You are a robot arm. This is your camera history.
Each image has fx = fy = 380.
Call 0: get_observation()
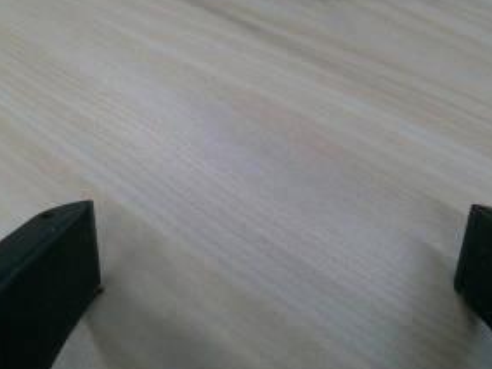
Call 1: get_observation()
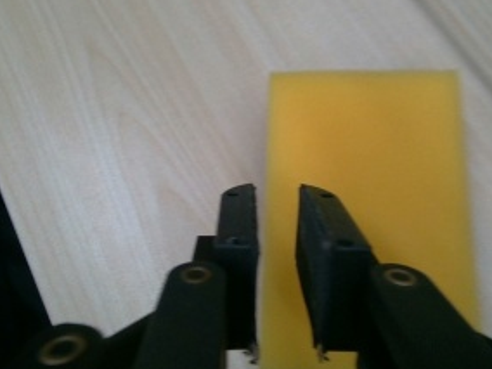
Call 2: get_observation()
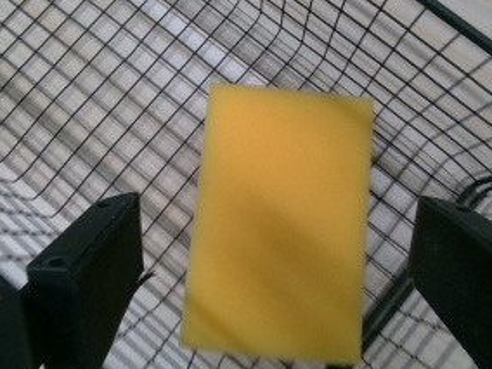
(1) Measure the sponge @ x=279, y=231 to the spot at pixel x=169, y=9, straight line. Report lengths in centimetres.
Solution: 13 cm
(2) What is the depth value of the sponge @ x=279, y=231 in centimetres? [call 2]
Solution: 15 cm
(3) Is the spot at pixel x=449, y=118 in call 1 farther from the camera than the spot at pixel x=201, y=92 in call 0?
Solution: Yes
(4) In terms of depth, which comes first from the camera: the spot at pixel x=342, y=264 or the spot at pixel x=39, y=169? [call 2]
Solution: The spot at pixel x=342, y=264
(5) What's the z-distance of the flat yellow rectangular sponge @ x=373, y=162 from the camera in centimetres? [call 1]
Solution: 15 cm
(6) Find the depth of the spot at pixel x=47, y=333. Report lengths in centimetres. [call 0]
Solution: 6 cm
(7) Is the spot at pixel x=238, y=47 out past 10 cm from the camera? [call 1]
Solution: Yes
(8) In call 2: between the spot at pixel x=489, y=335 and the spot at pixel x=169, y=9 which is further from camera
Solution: The spot at pixel x=169, y=9
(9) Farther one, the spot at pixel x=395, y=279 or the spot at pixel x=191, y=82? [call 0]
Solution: The spot at pixel x=191, y=82
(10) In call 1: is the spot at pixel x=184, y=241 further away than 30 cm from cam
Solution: No
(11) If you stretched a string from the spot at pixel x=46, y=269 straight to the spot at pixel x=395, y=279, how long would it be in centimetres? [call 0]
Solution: 8 cm
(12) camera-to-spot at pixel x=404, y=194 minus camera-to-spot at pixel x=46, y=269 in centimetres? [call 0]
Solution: 5 cm
